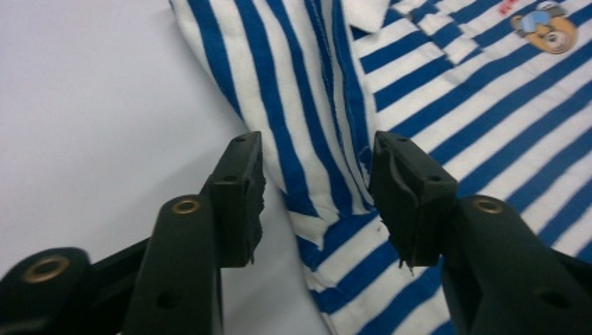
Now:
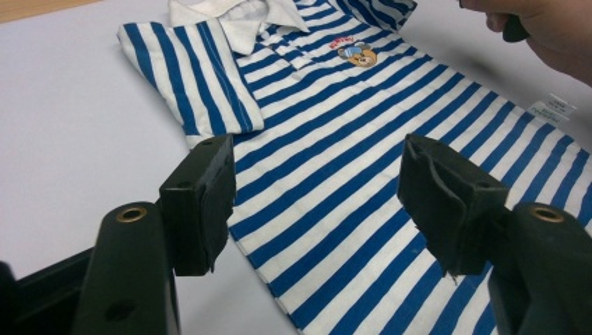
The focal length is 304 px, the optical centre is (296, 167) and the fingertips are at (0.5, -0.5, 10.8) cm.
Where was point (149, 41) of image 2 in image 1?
[225, 17]
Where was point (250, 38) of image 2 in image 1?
[380, 1]
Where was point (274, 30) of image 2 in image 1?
out of view
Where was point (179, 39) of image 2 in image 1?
[273, 13]
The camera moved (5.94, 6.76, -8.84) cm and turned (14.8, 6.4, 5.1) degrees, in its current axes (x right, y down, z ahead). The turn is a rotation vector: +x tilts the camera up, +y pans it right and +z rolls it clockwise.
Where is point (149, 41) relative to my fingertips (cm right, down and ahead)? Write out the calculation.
Same point in image 1: (225, 17)
Lens distortion: small
Corrected for the turn = (225, 17) rotated by (-14.8, -6.4, -5.1) degrees = (186, 110)
Disparity in y = 110 − 41 = 69 px
Pixels from centre = 110 − 167 = -57 px
Depth = (focal length × move down − pixels from centre × move ahead) / disparity = (304 × 6.76 − (-57) × (-8.84)) / 69 = (2055.04 − 503.88) / 69 = 1551.16 / 69 = 22.5 cm
Right of the camera ≈ -11.0 cm
Down from the camera ≈ -9.5 cm
From the fingertips = (right, down, depth) − fingertips = (-11.0, -9.5, 22.5) − (0.5, -0.5, 10.8) = (-11.5, -9.0, 11.7) cm
Between the fingers? no
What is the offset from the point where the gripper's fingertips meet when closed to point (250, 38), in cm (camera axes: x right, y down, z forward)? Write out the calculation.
Same point in image 1: (380, 1)
Lens distortion: small
Corrected for the turn = (380, 1) rotated by (-14.8, -6.4, -5.1) degrees = (328, 90)
Disparity in x = 328 − 250 = 78 px
Pixels from centre = 328 − 296 = 32 px
Depth = (focal length × move right − pixels from centre × move ahead) / disparity = (304 × 5.94 − 32 × (-8.84)) / 78 = (1805.76 − (-282.88)) / 78 = 2088.64 / 78 = 26.8 cm
Right of the camera = (x − centre x) × depth / focal length = (250 − 296) × 26.8 / 304 = -4.1 cm
Down from the camera = (y − centre y) × depth / focal length = (38 − 167) × 26.8 / 304 = -11.4 cm
From the fingertips = (right, down, depth) − fingertips = (-4.1, -11.4, 26.8) − (0.5, -0.5, 10.8) = (-4.6, -10.9, 16.0) cm
Between the fingers? no
